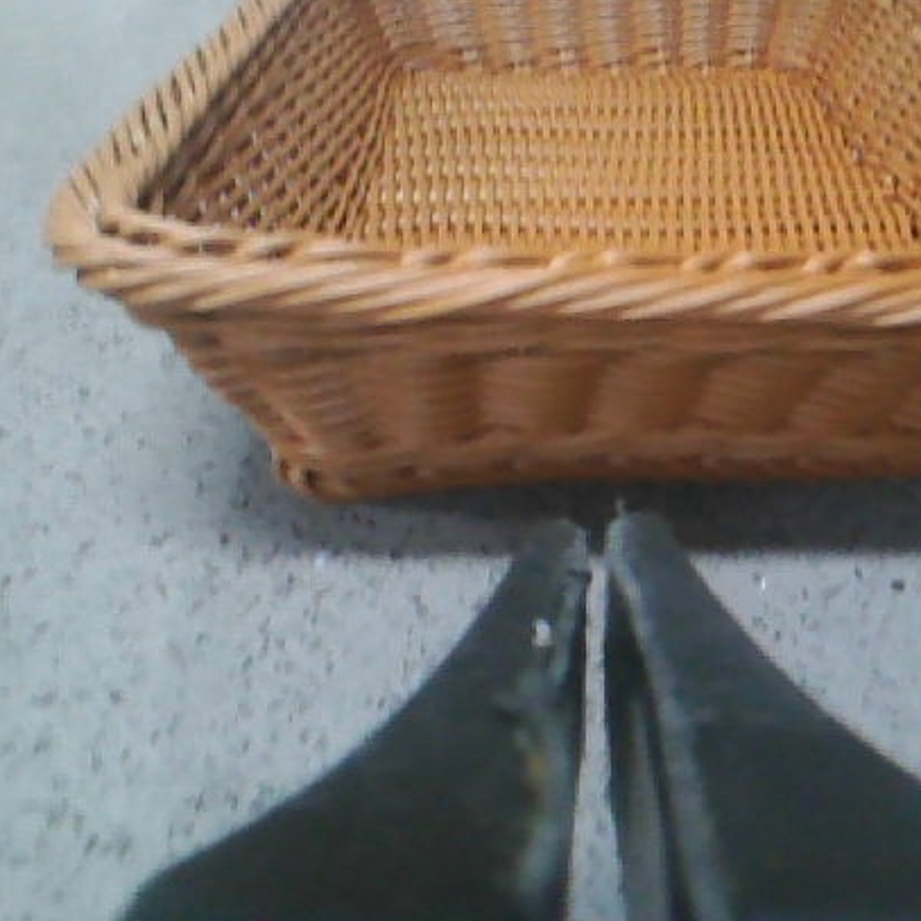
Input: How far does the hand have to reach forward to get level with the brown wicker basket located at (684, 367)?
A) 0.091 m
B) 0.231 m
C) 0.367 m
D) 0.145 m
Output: A)
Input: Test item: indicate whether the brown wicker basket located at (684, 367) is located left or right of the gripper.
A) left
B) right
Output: B)
